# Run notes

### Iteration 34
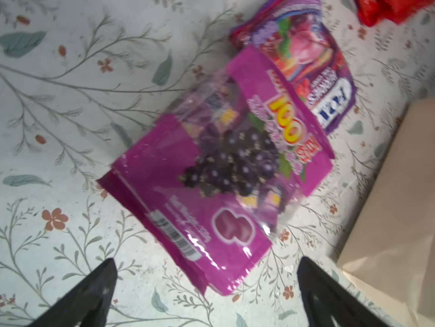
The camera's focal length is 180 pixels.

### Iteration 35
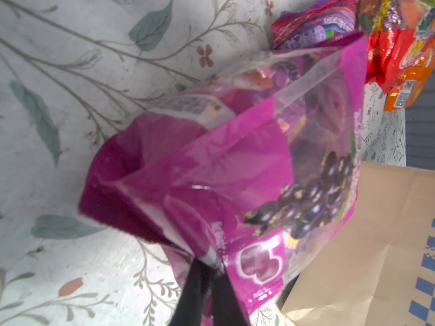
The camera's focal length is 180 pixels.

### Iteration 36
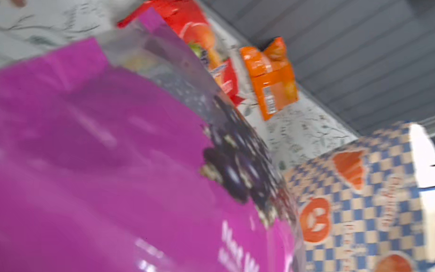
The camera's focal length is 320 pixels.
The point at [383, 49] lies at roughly 0.653 metres from the camera.
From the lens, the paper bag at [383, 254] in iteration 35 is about 0.233 metres away.
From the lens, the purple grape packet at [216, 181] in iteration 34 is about 0.136 metres away.
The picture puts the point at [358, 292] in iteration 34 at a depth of 0.299 metres.
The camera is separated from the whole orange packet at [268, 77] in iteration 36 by 0.598 metres.
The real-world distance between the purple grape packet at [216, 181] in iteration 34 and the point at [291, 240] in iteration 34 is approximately 0.165 metres.
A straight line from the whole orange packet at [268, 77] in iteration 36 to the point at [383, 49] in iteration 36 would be 0.277 metres long.
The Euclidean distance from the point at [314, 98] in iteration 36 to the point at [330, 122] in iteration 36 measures 0.072 metres.
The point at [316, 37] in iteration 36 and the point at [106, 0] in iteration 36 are 0.404 metres apart.
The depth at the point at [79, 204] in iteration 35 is 0.090 metres.
